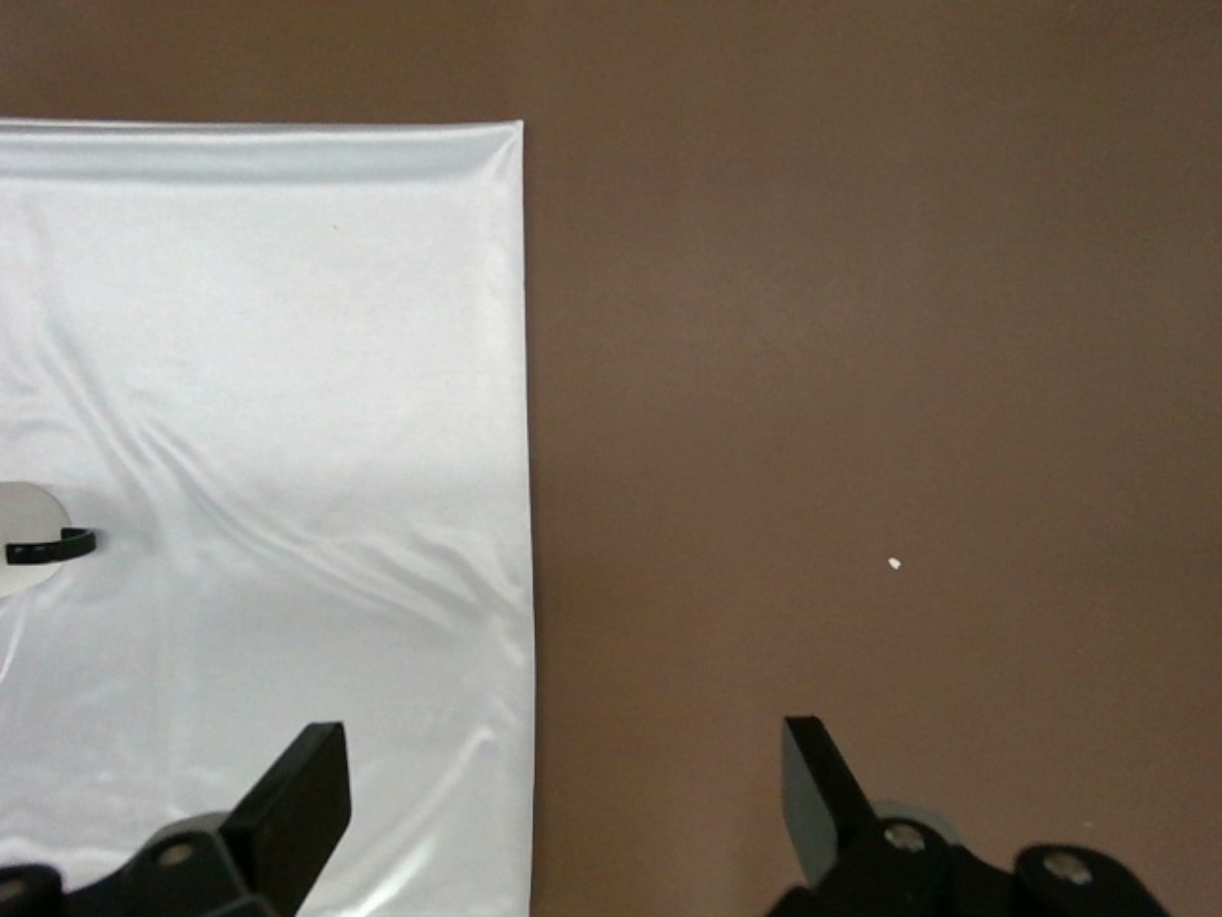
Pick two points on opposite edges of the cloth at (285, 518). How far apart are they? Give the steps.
Physical span ≈ 37.3 cm
Edges: (73, 518), (527, 518)
Span in the image = 527 − 73 = 454 px
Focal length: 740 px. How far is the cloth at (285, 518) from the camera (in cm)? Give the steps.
Depth = focal length × physical span / span in the image = 740 × 37.3 / 454 = 60.8 cm
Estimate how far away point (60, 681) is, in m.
0.613
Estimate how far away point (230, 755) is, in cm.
62.2
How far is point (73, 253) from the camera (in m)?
0.577
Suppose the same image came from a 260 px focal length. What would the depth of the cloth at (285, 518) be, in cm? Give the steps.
Depth = focal length × physical span / span in the image = 260 × 37.3 / 454 = 21.4 cm
